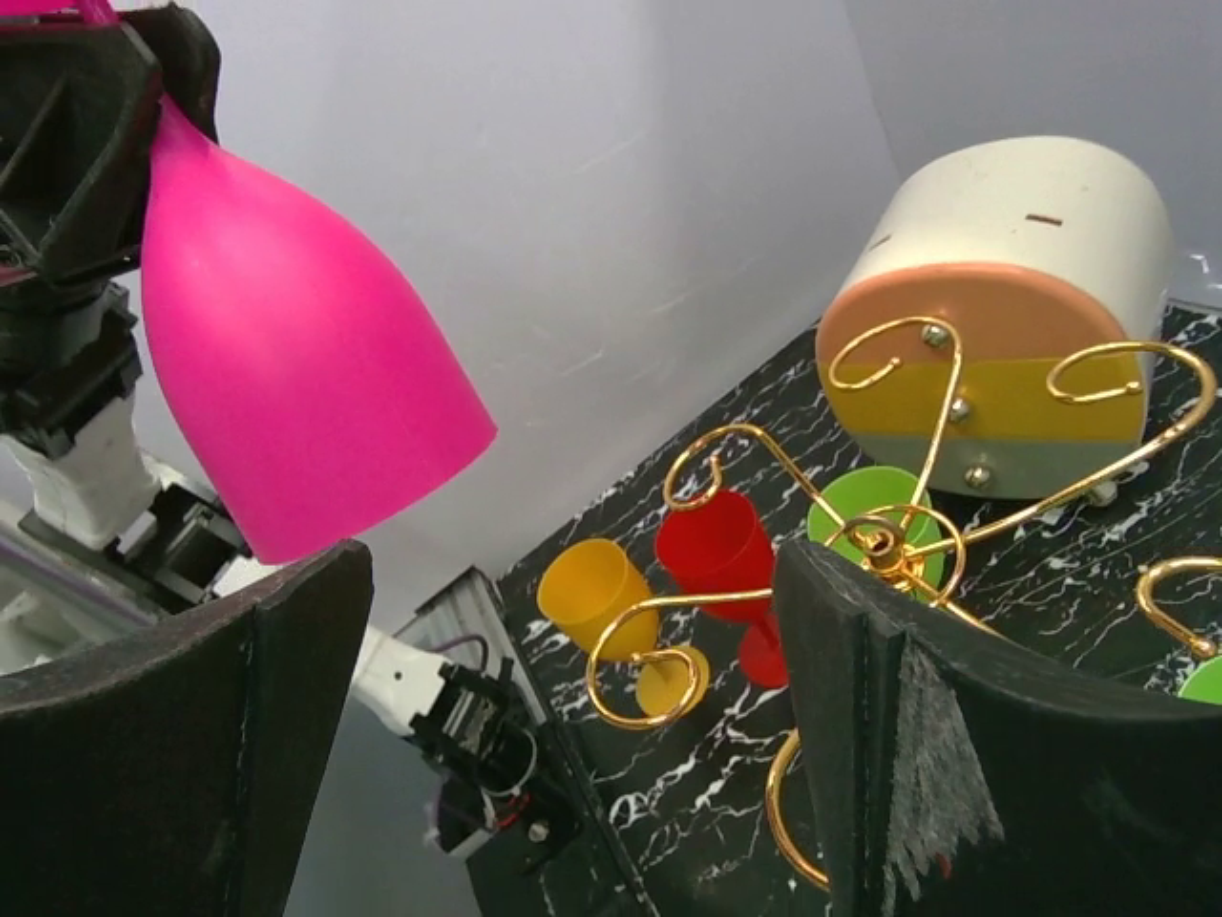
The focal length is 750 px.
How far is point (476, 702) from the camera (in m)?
0.628
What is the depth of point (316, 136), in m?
0.694
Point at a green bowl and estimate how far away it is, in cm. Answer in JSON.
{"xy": [867, 488], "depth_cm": 53.4}
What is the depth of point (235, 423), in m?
0.194
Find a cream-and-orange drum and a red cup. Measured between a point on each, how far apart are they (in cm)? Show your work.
Cream-and-orange drum: at (1028, 239), depth ≈ 49.0 cm
Red cup: at (715, 545), depth ≈ 61.2 cm
Gap in the image plane ≈ 28.6 cm
Depth gap = 61.2 - 49.0 = 12.2 cm
Straight-line distance = √(gap in the image plane² + depth gap²) = √(28.6² + 12.2²) = 31.1 cm
